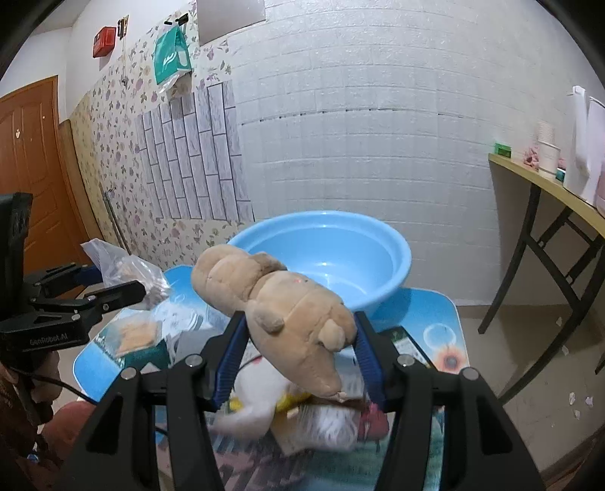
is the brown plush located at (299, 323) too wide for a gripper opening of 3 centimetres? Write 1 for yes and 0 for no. 1
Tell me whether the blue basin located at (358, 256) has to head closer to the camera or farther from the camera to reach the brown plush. closer
